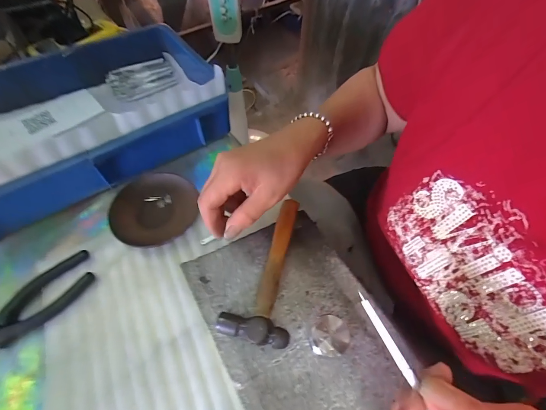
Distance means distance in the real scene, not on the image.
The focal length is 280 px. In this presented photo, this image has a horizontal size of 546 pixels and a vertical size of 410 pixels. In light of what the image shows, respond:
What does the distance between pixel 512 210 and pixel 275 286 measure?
194mm

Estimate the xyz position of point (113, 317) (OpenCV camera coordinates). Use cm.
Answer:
(-18.1, 12.8, 31.4)

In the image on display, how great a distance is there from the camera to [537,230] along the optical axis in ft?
0.624

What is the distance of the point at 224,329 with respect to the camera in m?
0.247

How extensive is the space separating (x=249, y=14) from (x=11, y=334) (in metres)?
1.613

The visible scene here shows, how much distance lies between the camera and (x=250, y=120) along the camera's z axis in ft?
4.233

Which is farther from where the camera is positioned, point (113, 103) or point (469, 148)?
point (113, 103)

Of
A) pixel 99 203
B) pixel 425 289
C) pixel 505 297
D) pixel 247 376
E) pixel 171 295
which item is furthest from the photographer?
pixel 99 203

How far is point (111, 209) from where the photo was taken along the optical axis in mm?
386

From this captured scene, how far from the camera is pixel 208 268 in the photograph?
0.291 meters

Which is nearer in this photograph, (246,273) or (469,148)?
(469,148)

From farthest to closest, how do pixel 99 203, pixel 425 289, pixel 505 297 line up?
pixel 99 203 → pixel 425 289 → pixel 505 297

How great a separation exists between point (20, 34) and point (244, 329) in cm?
79.0

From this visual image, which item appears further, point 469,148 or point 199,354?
point 199,354

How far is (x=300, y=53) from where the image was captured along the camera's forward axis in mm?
1441

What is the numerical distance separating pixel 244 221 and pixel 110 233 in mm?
212

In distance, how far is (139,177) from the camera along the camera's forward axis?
0.408m

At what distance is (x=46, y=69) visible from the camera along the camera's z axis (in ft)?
1.584

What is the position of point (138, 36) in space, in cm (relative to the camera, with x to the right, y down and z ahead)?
(-25.6, -31.9, 54.1)

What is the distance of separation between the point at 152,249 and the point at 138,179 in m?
0.117

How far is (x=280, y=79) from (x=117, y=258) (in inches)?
53.83

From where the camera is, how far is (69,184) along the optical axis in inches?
13.99

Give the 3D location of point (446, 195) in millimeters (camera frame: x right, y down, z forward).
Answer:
(143, -7, 236)
